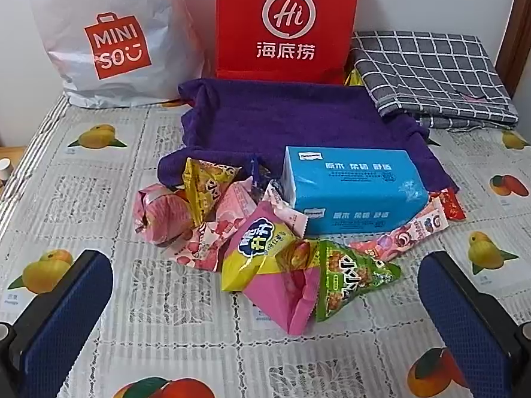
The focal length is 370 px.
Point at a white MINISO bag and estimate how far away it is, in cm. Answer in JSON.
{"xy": [114, 26], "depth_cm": 49.4}
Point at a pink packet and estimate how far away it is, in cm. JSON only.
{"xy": [430, 220], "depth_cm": 37.8}
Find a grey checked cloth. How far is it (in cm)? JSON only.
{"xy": [443, 80], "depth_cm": 65.9}
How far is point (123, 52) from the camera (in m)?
0.523
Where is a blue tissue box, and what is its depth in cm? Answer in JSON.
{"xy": [347, 191], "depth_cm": 37.4}
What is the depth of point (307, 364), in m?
0.273
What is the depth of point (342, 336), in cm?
29.4
